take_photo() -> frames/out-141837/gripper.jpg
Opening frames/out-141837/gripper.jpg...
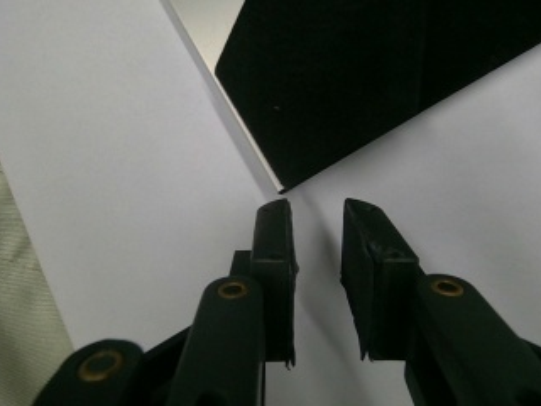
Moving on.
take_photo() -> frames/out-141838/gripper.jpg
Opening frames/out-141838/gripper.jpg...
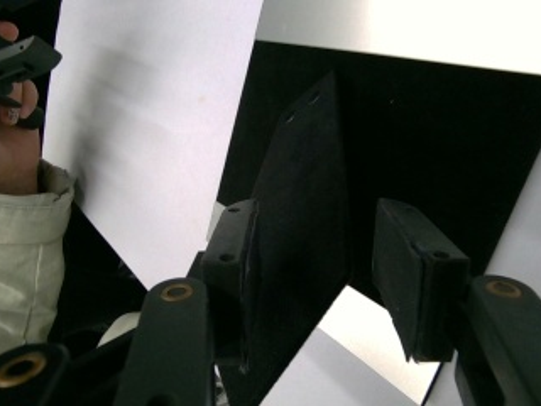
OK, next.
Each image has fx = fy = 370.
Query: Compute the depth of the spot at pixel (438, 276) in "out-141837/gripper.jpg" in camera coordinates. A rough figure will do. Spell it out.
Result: seventy millimetres
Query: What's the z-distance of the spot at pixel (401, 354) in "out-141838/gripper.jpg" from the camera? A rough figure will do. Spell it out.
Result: one hundred fifty-five millimetres
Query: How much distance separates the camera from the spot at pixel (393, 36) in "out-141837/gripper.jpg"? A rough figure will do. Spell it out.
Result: one hundred twenty-two millimetres
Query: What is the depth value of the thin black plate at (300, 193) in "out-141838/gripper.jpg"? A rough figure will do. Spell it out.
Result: one hundred twenty-one millimetres
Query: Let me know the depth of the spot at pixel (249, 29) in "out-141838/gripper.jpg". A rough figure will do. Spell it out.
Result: two hundred twenty-six millimetres
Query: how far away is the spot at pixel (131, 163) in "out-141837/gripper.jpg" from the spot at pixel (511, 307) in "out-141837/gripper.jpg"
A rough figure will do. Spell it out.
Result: one hundred thirty-six millimetres
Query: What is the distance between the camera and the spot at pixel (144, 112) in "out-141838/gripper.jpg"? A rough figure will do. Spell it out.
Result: three hundred nineteen millimetres
